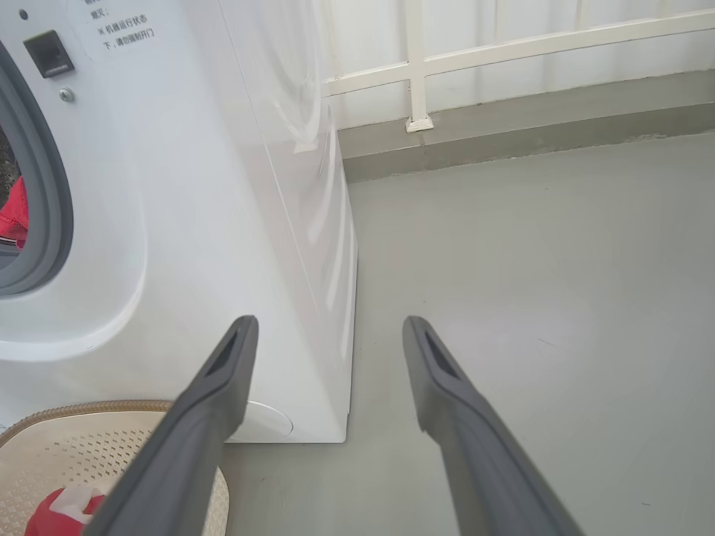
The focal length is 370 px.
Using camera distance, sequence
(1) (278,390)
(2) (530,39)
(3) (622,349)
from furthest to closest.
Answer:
(2) (530,39) → (3) (622,349) → (1) (278,390)

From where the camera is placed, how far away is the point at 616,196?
76.3 cm

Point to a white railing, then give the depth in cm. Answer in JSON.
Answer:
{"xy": [415, 67], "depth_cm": 95.5}

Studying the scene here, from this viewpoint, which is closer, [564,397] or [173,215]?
[173,215]

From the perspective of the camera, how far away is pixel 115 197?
0.802 ft

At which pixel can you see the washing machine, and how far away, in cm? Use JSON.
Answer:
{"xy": [214, 185], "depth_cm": 22.1}

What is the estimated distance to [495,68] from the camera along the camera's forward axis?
1.036 metres

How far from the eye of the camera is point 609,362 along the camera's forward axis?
0.480m

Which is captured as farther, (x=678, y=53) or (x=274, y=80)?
(x=678, y=53)

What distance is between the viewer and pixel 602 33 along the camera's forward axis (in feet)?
3.033

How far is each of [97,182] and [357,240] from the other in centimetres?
57.7

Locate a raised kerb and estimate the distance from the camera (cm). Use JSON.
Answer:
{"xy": [550, 126], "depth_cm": 92.1}

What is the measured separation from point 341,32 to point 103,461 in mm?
1019

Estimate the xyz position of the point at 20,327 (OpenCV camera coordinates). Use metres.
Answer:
(-0.345, 0.059, 0.334)

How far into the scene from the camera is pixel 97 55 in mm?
178

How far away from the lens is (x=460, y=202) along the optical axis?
848mm

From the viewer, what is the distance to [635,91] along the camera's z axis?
99.0 centimetres

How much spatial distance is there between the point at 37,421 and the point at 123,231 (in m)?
0.305

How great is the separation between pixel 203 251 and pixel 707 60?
4.510 ft

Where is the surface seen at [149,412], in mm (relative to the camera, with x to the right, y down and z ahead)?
(-228, 158, 370)
